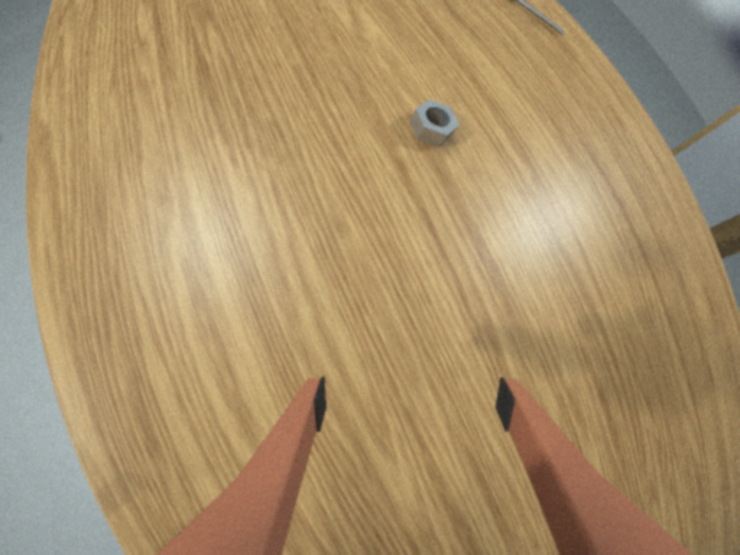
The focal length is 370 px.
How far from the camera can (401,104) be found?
0.282 metres

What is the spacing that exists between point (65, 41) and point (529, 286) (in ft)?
1.639

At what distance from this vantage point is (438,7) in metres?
0.343

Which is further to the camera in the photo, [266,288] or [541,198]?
[541,198]

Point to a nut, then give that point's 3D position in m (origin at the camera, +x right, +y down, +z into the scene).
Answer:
(435, 116), at (0.054, -0.132, 0.279)

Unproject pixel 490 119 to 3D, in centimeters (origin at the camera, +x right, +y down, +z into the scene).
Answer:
(11.0, -14.4, 30.3)

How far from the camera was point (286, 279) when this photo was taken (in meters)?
0.223

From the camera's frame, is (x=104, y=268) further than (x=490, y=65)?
No

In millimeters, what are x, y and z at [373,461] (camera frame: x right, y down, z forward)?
(2, 111, 204)

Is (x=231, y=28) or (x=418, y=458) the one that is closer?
(x=418, y=458)

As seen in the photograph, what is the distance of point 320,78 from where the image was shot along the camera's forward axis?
272mm

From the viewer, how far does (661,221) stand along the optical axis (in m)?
0.337

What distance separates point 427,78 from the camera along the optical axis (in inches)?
11.78

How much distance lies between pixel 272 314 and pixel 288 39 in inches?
9.61

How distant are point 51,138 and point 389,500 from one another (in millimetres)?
369

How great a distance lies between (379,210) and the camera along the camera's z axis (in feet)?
0.821

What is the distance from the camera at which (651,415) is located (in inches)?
10.35

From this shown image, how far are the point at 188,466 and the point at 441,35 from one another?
0.434 meters
